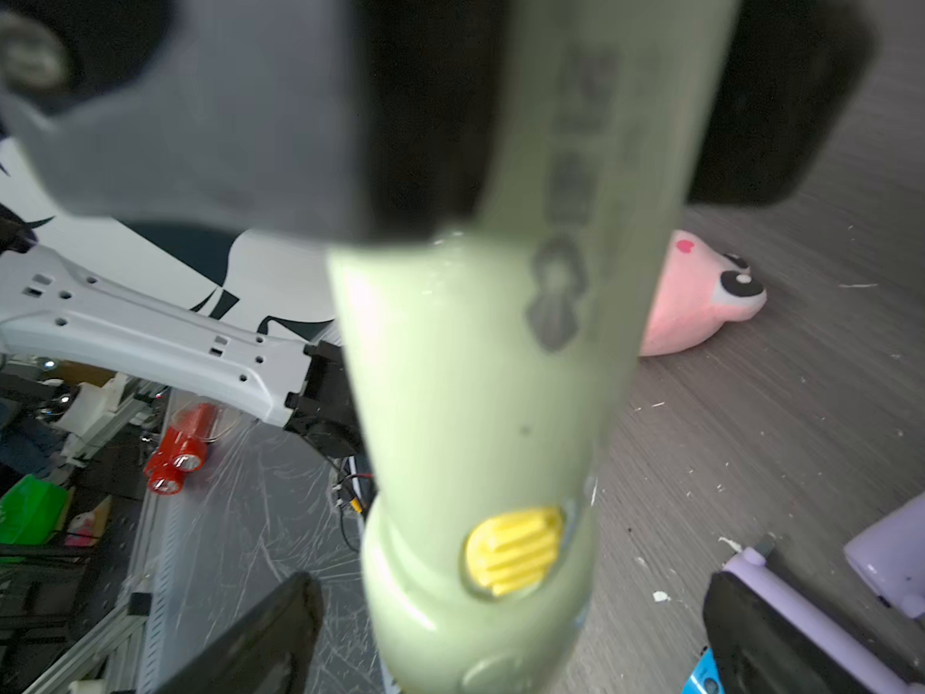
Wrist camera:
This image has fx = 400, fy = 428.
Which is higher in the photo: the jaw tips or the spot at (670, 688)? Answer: the jaw tips
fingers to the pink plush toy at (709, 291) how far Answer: roughly 257 mm
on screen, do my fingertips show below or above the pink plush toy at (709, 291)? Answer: below
